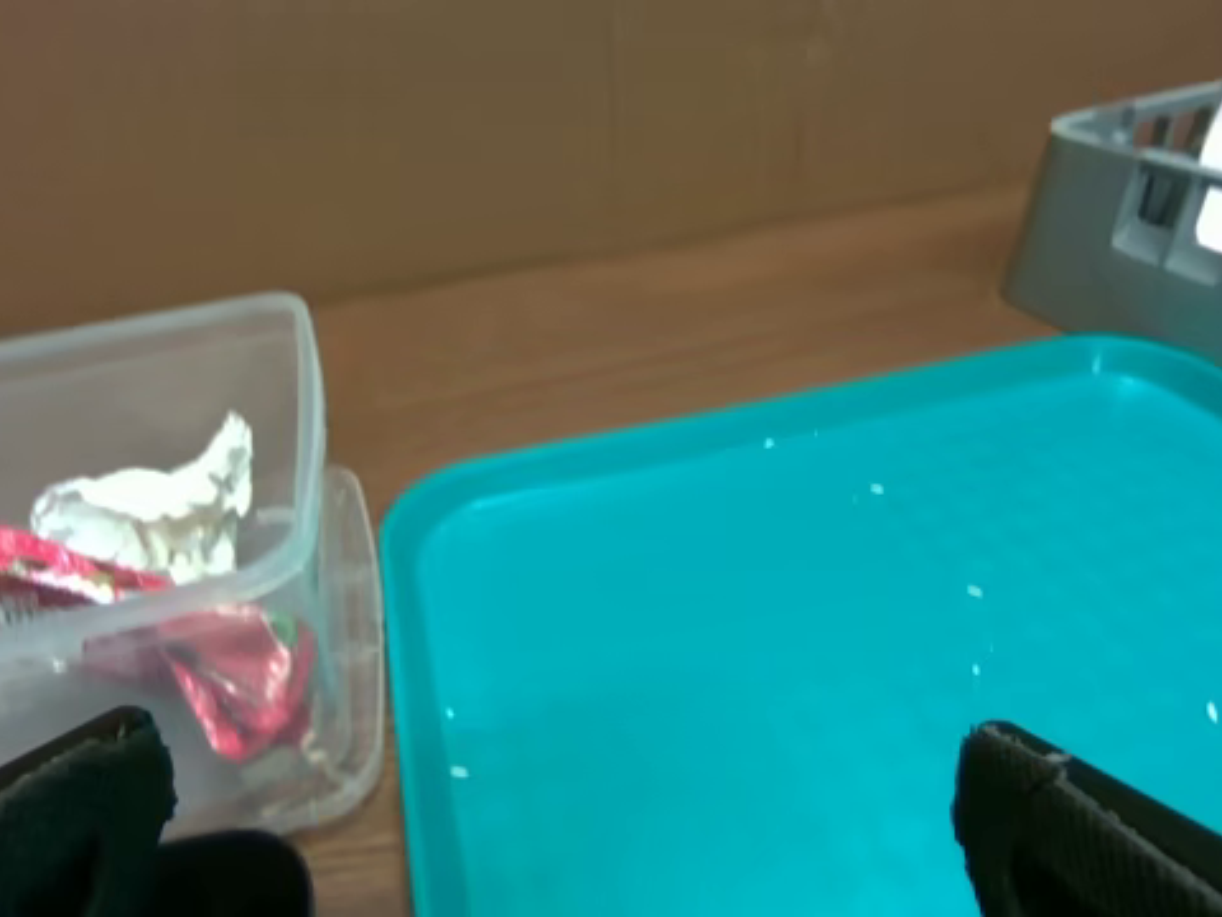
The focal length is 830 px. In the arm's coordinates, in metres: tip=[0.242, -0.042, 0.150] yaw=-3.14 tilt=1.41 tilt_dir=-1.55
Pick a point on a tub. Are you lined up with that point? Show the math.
Tub: at (299, 510)
Going straight down, the gripper lands: below the image
Error right in the image ≈ -0.078 m
Error up in the image ≈ 0.122 m
Image right, in the arm's axes = (cos(yaw), sin(yaw)) = (cos(-3.14), sin(-3.14)) = (-1.000, -0.002)
Image up, in the arm's axes = (-sin(yaw), cos(yaw)) = (0.002, -1.000)
Move = error right * image right + error up * image up = -0.078 * (-1.000, -0.002) + 0.122 * (0.002, -1.000) = (0.078, -0.122) m
Target = tip + move = (0.242, -0.042) + (0.078, -0.122) = (0.320, -0.164) m
Length of the move = sqrt(0.078^2 + (-0.122)^2) = 0.145 m
Lined up (within 0.02 m)? 0.145 >= 0.02, so no
